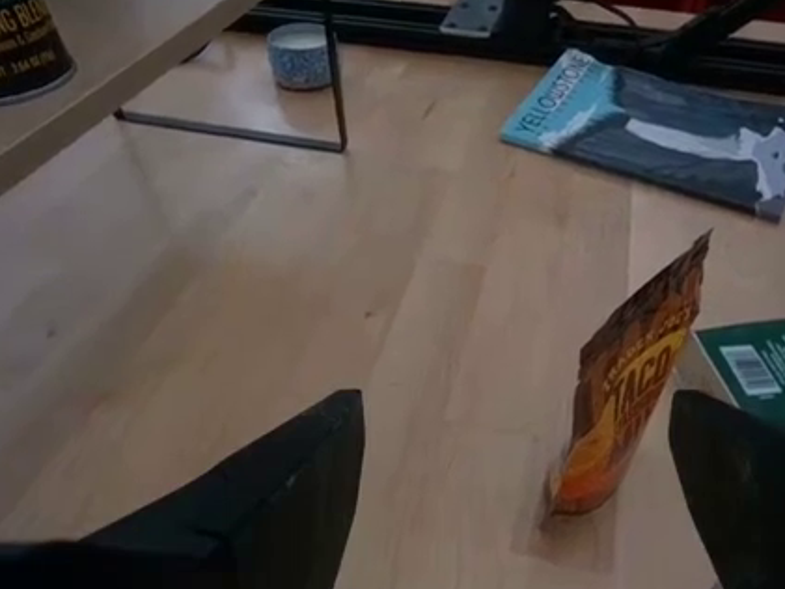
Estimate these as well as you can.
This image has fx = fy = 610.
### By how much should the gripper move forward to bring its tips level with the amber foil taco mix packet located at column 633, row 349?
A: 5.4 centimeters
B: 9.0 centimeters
B

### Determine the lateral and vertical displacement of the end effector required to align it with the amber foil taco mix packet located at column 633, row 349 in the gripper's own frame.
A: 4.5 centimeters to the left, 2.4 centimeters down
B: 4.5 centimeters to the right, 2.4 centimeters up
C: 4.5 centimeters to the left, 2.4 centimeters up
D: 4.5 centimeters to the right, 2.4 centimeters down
D

